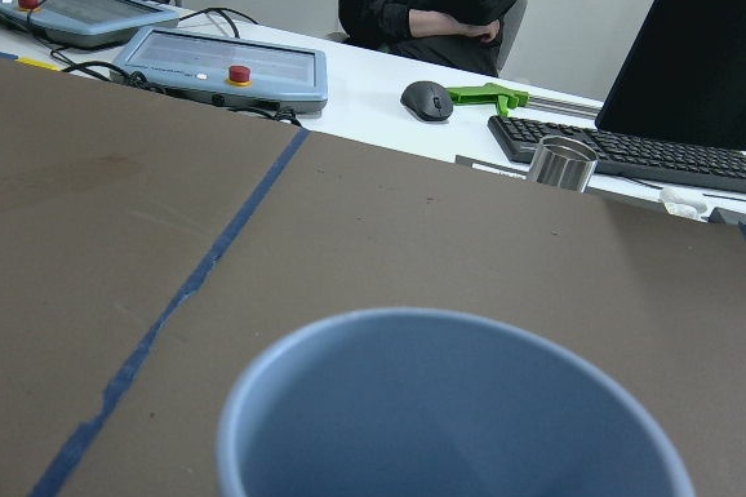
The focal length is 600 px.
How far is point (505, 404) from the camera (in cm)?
14.5
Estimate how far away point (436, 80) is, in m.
1.079
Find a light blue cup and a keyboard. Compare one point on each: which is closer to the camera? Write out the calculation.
Light blue cup: pixel (402, 429), depth: about 15.3 cm
Keyboard: pixel (626, 155), depth: about 87.7 cm
Compare the depths: 15.3 < 87.7
Answer: light blue cup
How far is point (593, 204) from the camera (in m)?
0.525
